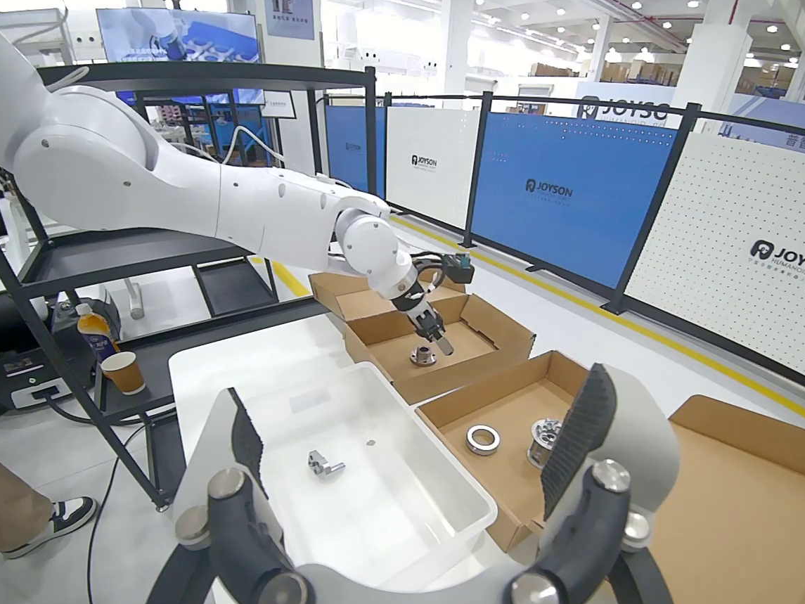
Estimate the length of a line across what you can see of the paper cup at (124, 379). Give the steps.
Real size: about 11.2 cm
Edge pixels: (115, 352), (130, 395)
Apparent size = sqrt((130 - 115)^2 + (395 - 352)^2) = 46 px
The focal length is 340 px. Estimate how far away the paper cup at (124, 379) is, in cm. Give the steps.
Distance = focal length * real size / apparent size = 340 * 11.2 / 46 = 82.8 cm
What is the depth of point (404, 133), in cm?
279.5
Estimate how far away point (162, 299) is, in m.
1.805
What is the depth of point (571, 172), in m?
1.883
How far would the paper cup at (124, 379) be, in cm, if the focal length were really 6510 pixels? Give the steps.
Distance = focal length * real size / apparent size = 6510 * 11.2 / 46 = 1585.0 cm
